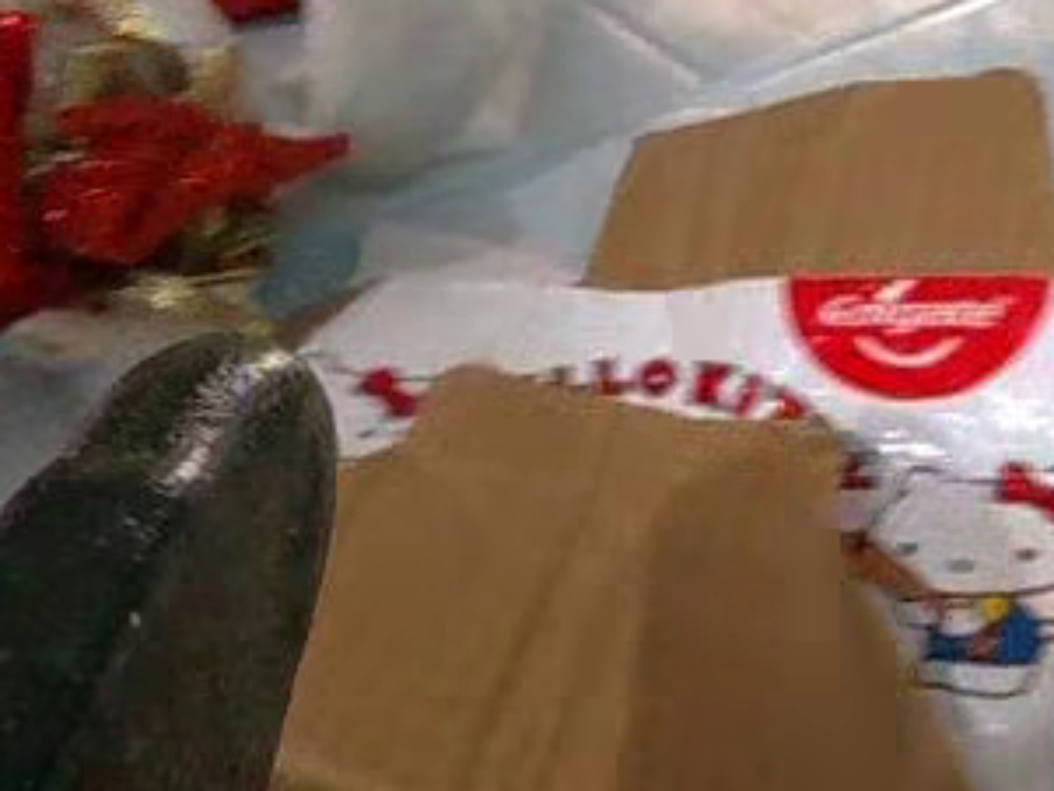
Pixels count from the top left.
the red logo max extent: 3 cm
